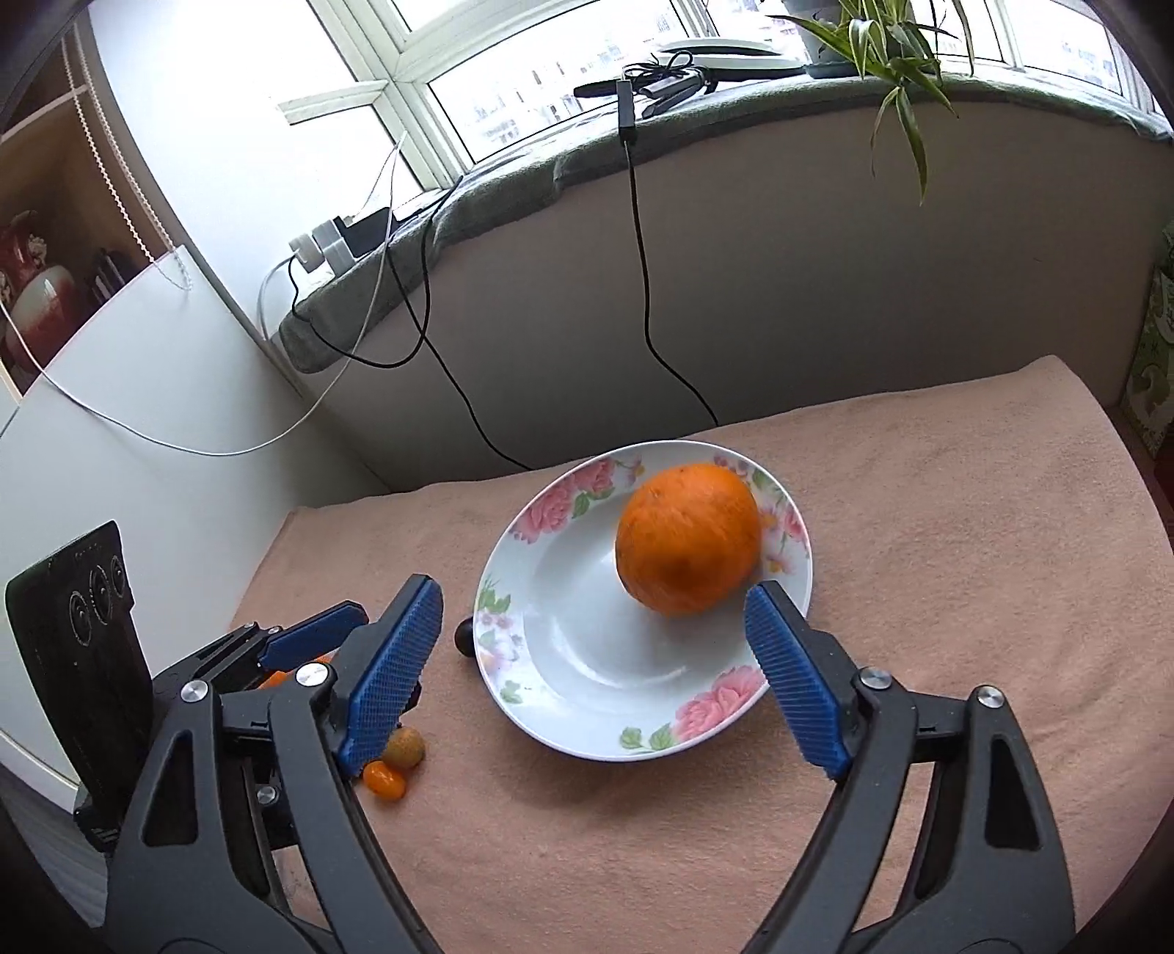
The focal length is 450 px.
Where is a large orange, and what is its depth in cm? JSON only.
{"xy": [690, 531], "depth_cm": 18.4}
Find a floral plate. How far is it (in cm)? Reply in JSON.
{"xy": [601, 677], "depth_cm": 21.3}
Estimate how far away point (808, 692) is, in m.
0.072
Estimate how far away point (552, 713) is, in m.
0.189
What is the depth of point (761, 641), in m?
0.098
